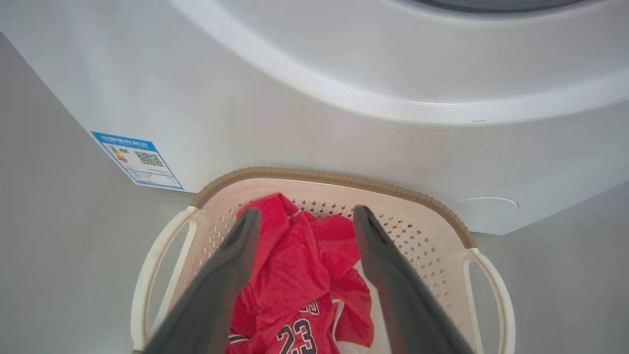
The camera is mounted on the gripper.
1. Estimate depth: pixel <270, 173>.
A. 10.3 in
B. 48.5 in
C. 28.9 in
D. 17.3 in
A.
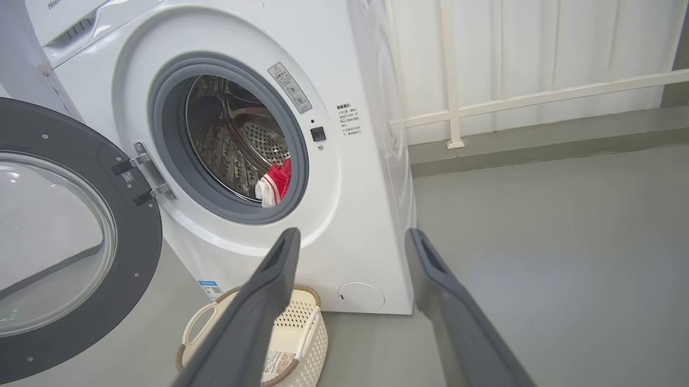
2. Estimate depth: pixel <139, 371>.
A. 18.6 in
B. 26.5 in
B.
